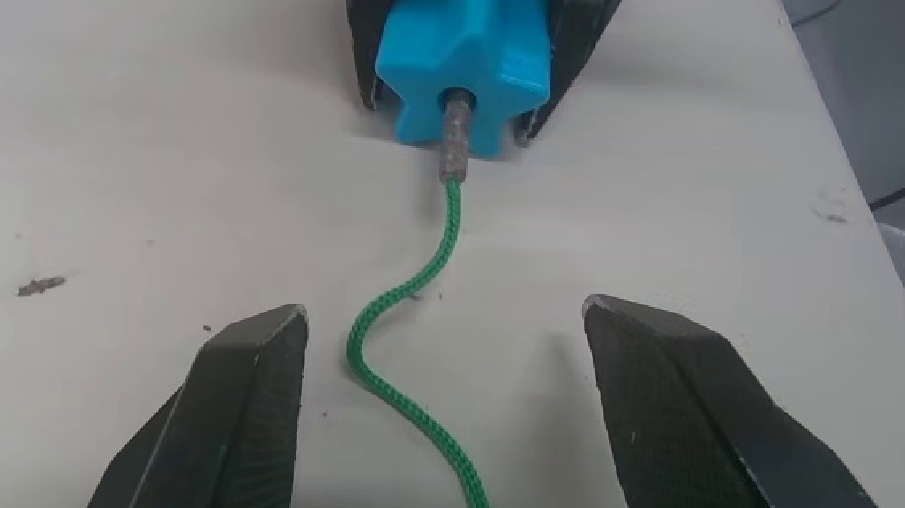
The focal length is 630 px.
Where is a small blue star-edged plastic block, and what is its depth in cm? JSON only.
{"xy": [466, 28], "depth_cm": 10.7}
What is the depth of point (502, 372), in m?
0.107
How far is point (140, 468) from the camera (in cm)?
6.3
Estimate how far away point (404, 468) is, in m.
0.098
